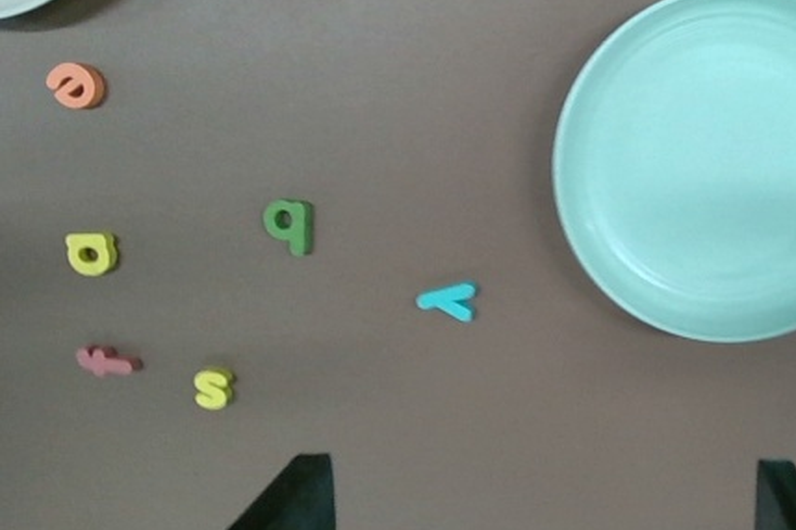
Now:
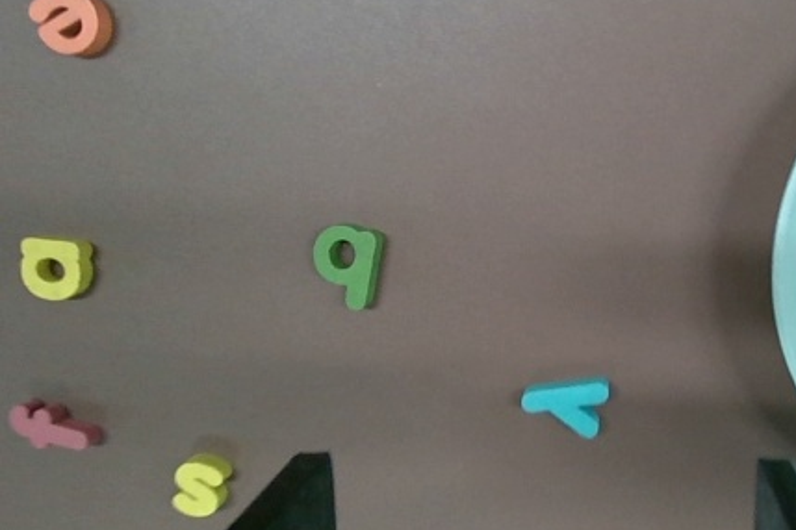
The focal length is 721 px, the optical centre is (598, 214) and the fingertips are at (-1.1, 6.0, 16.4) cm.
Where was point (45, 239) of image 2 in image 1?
[81, 234]
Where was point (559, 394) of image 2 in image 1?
[441, 294]
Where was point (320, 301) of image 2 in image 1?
[273, 253]
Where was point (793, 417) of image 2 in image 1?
[599, 292]
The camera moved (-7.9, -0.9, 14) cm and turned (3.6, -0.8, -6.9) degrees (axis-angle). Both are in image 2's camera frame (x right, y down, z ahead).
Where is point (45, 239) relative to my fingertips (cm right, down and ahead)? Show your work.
Same point in image 1: (81, 234)
Lens distortion: small
Corrected for the turn = (81, 234) rotated by (-3.6, 0.8, 6.9) degrees = (94, 218)
Shift in x = 94 - 45 = 49 px
Pixels from centre = 94 - 598 = -504 px
Depth = (focal length * move right - pixels from centre * move ahead) / shift = (721 * (-7.9) - (-504) * 14) / 49 = (-5695.9 - (-7056)) / 49 = 1360.1 / 49 = 27.8 cm
Right of the camera ~ -21.6 cm
Down from the camera ~ 1.0 cm
From the fingertips = (right, down, depth) - fingertips = (-21.6, 1.0, 27.8) - (-1.1, 6.0, 16.4) = (-20.5, -5.0, 11.4) cm
Would the fingertips close on that exact spot? no
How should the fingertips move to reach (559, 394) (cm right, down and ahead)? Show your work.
Same point in image 1: (441, 294)
Lens distortion: small
Corrected for the turn = (441, 294) rotated by (-3.6, 0.8, 6.9) degrees = (439, 321)
Shift in x = 439 - 559 = -120 px
Pixels from centre = 439 - 598 = -159 px
Depth = (focal length * move right - pixels from centre * move ahead) / shift = (721 * (-7.9) - (-159) * 14) / (-120) = (-5695.9 - (-2226)) / (-120) = -3469.9 / (-120) = 28.9 cm
Right of the camera = (x - centre x) * depth / focal length = (559 - 598) * 28.9 / 721 = -1.6 cm
Down from the camera = (y - centre y) * depth / focal length = (394 - 214) * 28.9 / 721 = 7.2 cm
From the fingertips = (right, down, depth) - fingertips = (-1.6, 7.2, 28.9) - (-1.1, 6.0, 16.4) = (-0.5, 1.2, 12.5) cm
Would the fingertips close on that exact spot? no
